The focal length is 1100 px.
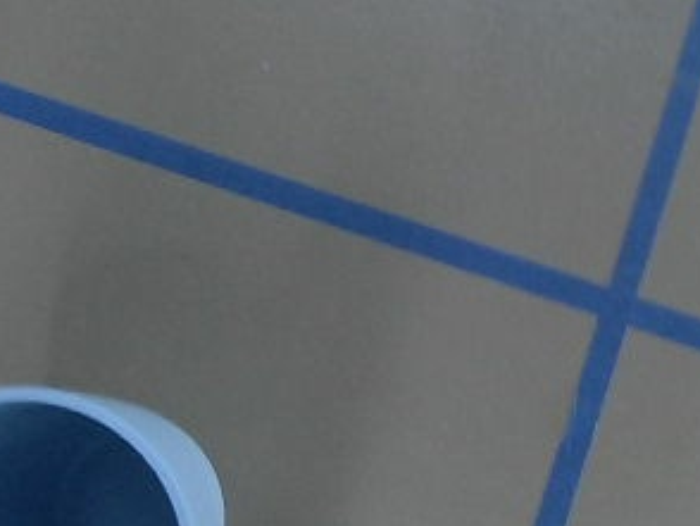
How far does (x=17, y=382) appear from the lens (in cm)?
36.7

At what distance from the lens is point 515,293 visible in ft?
1.18

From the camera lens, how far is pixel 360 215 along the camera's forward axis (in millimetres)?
365

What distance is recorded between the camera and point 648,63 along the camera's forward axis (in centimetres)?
36.4

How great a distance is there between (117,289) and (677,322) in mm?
184

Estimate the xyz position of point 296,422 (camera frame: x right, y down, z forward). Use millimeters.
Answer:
(-17, 52, 361)

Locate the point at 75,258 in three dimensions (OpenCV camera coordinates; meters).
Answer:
(-0.089, -0.001, 0.369)

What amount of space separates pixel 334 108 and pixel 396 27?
3.4 centimetres

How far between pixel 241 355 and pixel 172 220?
50mm

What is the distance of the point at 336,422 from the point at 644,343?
0.10 metres

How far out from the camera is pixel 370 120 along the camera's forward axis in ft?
1.21

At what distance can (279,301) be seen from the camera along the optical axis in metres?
0.36

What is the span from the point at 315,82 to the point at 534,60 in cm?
7.3

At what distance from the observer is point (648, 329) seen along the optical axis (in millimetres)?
357

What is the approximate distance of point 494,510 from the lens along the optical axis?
35.5 cm

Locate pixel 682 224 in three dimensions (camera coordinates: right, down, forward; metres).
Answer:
(0.111, -0.013, 0.359)

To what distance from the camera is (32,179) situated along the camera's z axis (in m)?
0.37

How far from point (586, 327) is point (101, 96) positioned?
17.7 centimetres
